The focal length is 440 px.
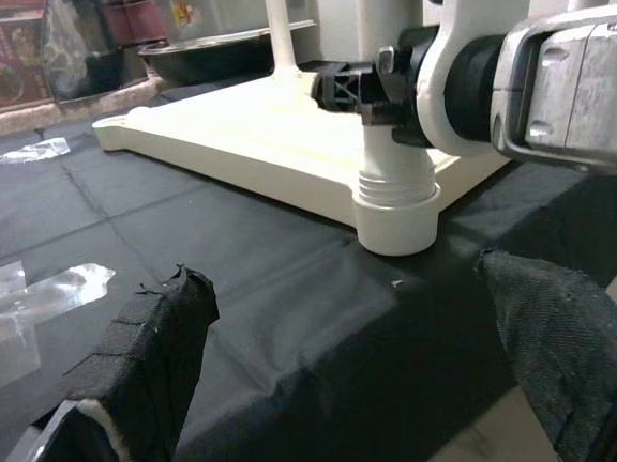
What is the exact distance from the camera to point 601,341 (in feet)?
0.213

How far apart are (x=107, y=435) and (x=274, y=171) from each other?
326mm

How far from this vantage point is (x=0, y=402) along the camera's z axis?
0.226m

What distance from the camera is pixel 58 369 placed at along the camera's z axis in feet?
0.795

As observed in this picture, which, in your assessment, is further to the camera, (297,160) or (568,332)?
(297,160)

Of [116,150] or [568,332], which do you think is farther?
[116,150]

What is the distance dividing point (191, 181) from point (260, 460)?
0.335 m

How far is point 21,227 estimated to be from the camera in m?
0.423

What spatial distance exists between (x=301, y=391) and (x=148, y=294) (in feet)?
0.484

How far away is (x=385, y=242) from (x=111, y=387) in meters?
0.238

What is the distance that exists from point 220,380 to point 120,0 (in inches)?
53.26

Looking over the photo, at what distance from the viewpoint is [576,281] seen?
7.7cm

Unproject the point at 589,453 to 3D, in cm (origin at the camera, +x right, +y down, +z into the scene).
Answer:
(4.4, 3.5, 6.8)

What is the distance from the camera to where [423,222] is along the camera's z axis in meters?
0.279

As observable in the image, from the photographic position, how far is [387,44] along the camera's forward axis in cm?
23.6

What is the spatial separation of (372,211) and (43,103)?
1.165m

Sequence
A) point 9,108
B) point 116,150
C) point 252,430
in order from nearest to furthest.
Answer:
1. point 252,430
2. point 116,150
3. point 9,108

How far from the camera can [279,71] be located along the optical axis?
27.62 inches

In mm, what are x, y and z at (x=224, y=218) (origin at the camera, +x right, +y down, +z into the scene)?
(-72, -11, 386)

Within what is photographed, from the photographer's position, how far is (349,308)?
0.256 m

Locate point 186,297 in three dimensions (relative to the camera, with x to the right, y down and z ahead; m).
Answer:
(-0.024, 0.013, 0.088)

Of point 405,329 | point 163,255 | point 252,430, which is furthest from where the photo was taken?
point 163,255

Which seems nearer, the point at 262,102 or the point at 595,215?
the point at 595,215
